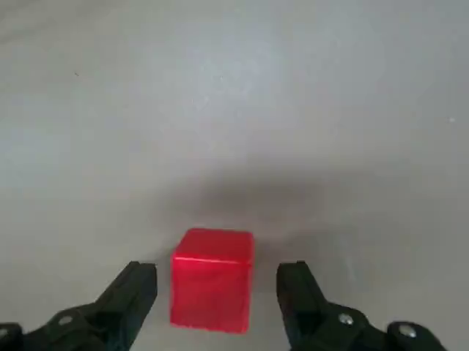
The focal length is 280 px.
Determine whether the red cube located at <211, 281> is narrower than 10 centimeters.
Yep

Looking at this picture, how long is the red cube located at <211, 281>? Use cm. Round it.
About 7 centimeters.

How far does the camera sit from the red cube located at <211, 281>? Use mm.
That's 160 millimeters.

